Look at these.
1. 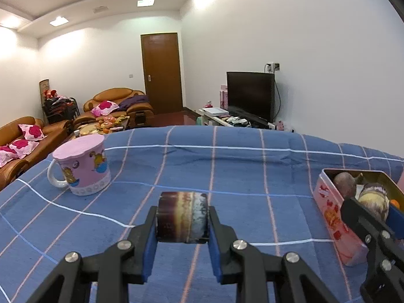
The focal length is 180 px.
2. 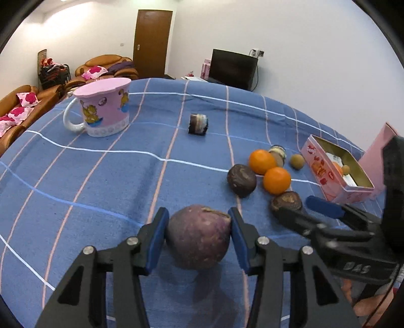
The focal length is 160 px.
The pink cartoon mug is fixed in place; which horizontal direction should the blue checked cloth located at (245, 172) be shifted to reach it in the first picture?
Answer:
left
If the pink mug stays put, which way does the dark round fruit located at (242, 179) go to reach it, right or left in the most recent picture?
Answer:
left
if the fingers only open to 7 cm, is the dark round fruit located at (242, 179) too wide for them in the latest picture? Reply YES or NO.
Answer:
NO
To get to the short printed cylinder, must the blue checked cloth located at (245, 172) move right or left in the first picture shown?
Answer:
left
